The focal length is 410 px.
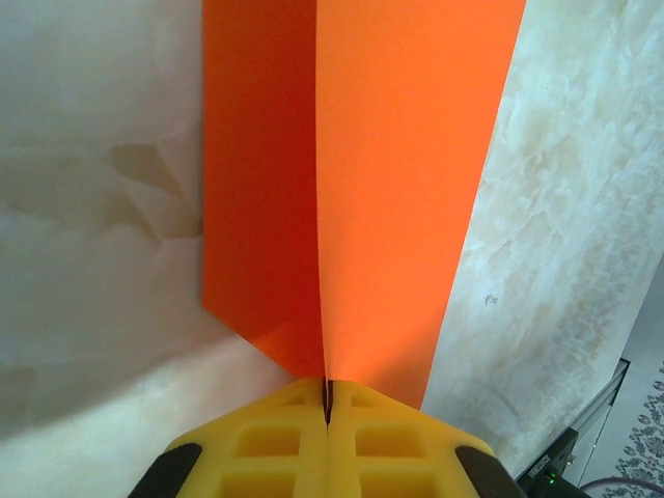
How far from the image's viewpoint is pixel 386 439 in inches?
2.83

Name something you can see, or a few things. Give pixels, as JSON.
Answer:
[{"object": "paper", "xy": [399, 176]}]

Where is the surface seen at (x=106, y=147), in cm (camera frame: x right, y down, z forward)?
(-4.0, -1.9, 7.4)

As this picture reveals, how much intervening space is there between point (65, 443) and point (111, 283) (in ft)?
0.122

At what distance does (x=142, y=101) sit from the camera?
0.075 metres

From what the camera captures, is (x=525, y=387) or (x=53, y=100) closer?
(x=53, y=100)

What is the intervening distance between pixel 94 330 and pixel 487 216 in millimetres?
151

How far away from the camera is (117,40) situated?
2.74 inches

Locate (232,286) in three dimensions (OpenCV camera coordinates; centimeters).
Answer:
(-2.0, 0.8, 9.0)

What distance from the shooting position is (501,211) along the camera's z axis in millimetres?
181

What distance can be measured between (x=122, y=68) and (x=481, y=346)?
20.5 cm

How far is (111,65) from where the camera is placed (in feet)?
0.230

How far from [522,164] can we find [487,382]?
0.131 meters

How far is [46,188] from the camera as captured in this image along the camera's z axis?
0.070 metres

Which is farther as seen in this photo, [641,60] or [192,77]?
[641,60]

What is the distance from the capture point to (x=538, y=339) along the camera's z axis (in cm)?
27.9

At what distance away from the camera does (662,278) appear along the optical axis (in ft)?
1.821

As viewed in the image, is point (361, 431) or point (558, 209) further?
point (558, 209)
